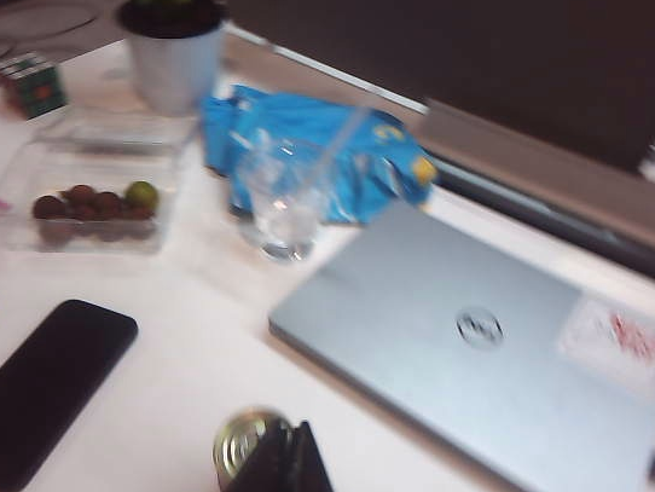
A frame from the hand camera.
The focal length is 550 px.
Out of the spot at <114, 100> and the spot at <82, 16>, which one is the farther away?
the spot at <82, 16>
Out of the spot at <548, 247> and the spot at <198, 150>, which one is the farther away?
the spot at <198, 150>
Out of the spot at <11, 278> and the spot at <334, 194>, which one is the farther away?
the spot at <334, 194>
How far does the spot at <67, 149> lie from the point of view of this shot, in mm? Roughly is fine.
693mm
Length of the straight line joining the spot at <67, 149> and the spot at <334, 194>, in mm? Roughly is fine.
342mm
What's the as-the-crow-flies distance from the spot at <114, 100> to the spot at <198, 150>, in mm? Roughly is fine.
174mm
